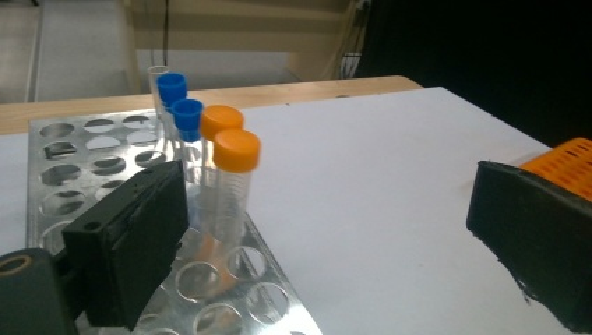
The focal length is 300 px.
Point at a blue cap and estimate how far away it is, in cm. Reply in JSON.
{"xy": [187, 108], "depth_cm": 16.1}
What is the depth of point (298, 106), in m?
0.45
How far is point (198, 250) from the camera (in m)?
0.15
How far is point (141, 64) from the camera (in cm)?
142.5
